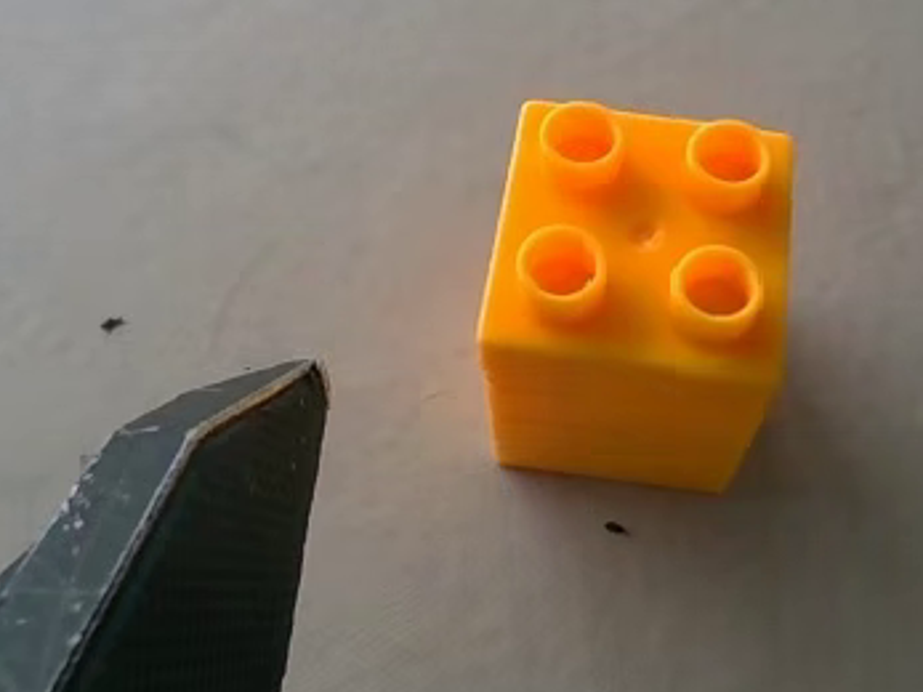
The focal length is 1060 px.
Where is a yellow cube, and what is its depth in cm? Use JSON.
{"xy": [634, 294], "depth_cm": 10.6}
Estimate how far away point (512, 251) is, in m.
0.108
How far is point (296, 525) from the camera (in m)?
0.097
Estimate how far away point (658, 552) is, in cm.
12.9
